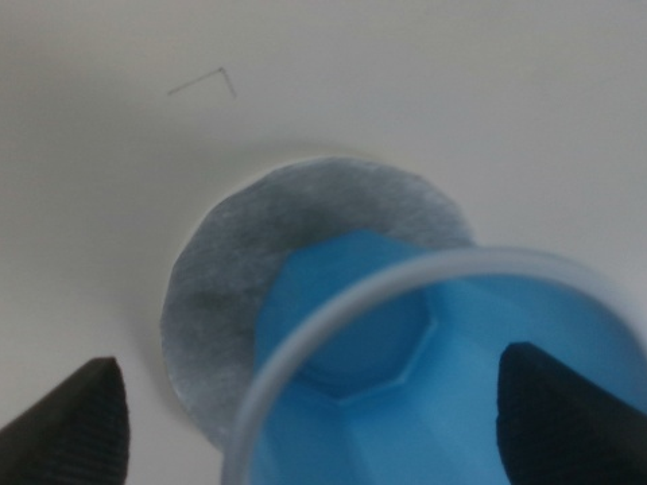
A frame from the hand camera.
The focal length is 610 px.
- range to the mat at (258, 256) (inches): 6.7
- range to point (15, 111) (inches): 5.9
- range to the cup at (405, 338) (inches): 7.4
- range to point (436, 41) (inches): 6.7
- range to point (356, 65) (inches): 6.6
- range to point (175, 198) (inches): 6.4
